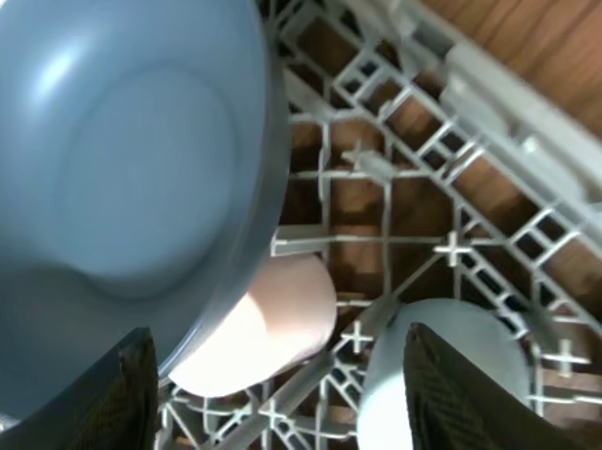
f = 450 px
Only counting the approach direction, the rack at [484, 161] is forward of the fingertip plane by 6.4 inches.
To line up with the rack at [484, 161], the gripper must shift right.
